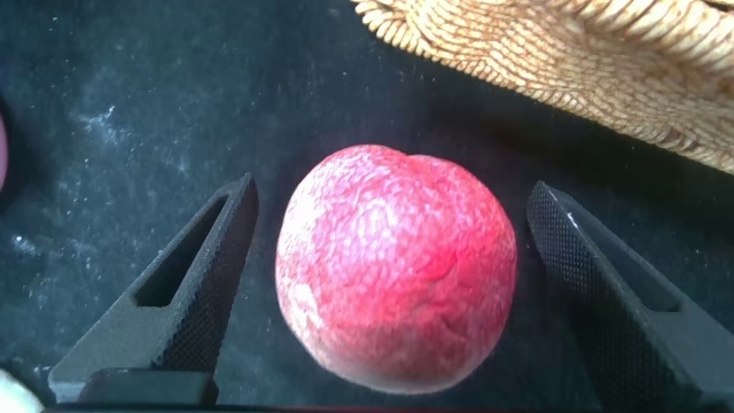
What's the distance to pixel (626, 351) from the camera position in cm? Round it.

8

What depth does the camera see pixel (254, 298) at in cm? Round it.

15

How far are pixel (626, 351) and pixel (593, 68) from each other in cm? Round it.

7

